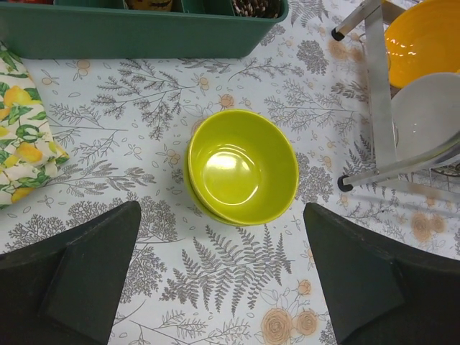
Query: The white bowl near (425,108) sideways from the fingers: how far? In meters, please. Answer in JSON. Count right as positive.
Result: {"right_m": 0.261}
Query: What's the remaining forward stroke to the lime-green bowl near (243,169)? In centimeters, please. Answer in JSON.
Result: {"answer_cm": 12.0}
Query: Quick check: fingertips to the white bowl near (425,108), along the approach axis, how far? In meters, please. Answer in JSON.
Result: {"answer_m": 0.217}
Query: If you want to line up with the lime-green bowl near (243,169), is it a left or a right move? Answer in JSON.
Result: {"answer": "right"}
